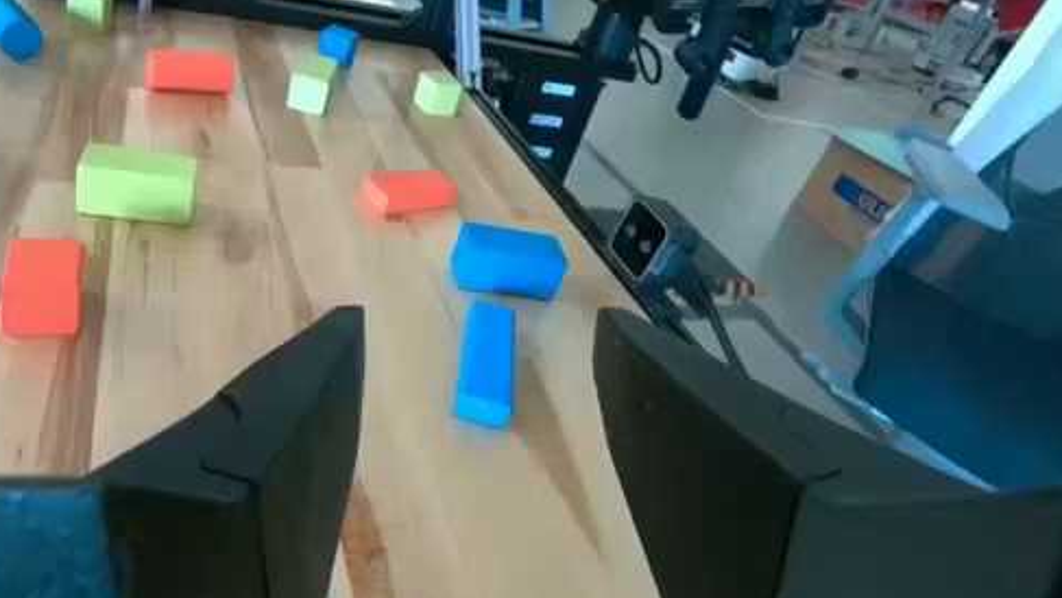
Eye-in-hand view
Q: Suppose a haze effect is added that grows stronger toward the bottom of the picture; which of the red-orange block seen at (x=42, y=278) or the yellow-green block seen at (x=134, y=182) looks hazier?
A: the yellow-green block B: the red-orange block
A: B
Q: With only the camera's flash lighting them and equally reflective surfaces, which should I tell someone will look dimmer, the red-orange block seen at (x=42, y=278) or the red block seen at (x=402, y=190)?
A: the red block B: the red-orange block
A: A
Q: With 12 o'clock as straight ahead, which is closer to the direction of the yellow-green block seen at (x=134, y=182) for a viewer in front of the camera looking back at it: 9 o'clock or 3 o'clock?
A: 9 o'clock B: 3 o'clock
A: B
Q: Taking image rows numbered from the top, is the row of the yellow-green block seen at (x=134, y=182) minus the row of the red-orange block seen at (x=42, y=278) positive or negative?
A: negative B: positive
A: A
Q: With only the camera's flash as light, would the red block seen at (x=402, y=190) receive more flash light than the red-orange block seen at (x=42, y=278)?
A: no B: yes
A: A
Q: Trading the positions of the yellow-green block seen at (x=134, y=182) and the red block seen at (x=402, y=190), which of them, the red block seen at (x=402, y=190) or the yellow-green block seen at (x=134, y=182), moves to the left?
A: the red block B: the yellow-green block
A: A
